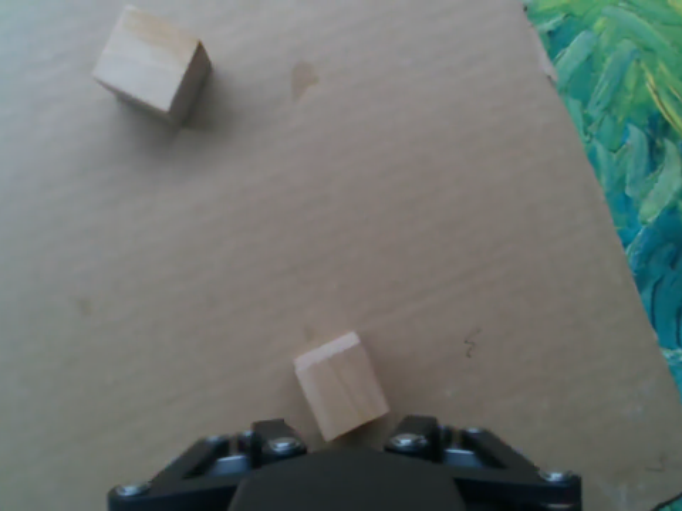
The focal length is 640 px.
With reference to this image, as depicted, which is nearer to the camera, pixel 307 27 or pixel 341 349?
pixel 341 349

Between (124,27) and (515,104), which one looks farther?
(515,104)

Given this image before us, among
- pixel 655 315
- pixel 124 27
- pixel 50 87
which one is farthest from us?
pixel 655 315

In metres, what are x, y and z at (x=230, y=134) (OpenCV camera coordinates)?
(-0.047, -0.052, 0.274)

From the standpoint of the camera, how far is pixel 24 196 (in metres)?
0.270

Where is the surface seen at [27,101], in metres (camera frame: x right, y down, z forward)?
(-0.129, -0.064, 0.269)

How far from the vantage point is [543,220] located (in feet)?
0.934

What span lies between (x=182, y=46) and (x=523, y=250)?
0.165 m

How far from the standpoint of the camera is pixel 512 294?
0.283 meters

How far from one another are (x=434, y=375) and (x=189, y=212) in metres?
0.127

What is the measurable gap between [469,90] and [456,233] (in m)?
0.064

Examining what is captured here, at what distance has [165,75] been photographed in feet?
0.794

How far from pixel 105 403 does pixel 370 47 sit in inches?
7.42

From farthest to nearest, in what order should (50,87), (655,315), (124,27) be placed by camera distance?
(655,315)
(50,87)
(124,27)

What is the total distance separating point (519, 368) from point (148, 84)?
194 millimetres

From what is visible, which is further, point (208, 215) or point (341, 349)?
point (208, 215)

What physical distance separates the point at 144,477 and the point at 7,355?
0.076m

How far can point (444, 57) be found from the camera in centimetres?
28.0

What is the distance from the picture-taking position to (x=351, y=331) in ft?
0.911

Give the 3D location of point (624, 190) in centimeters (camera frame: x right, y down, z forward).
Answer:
(13.0, -3.0, 29.2)

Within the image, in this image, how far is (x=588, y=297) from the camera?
0.287 m

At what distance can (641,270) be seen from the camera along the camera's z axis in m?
0.293

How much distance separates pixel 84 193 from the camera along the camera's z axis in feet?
0.889
